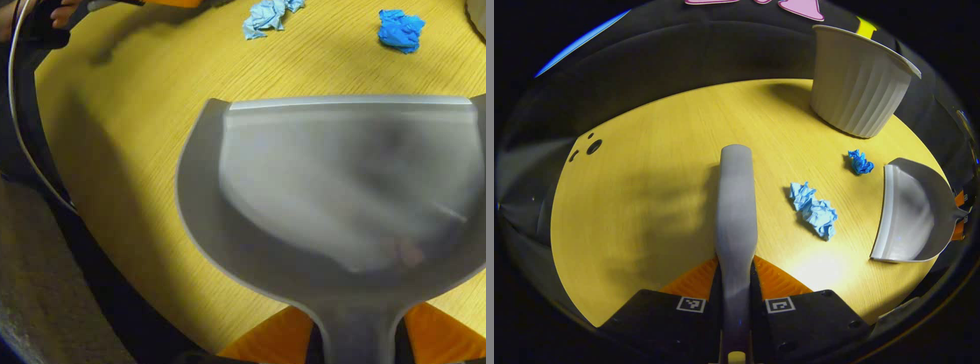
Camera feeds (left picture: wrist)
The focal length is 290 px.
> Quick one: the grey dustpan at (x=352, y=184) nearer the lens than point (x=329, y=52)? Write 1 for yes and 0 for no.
1
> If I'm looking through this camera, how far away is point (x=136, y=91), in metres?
0.305
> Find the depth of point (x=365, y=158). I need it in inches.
6.2
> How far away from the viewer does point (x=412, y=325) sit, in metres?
0.086
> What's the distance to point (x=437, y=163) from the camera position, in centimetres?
13.8
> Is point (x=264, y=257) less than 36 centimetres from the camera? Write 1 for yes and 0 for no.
1
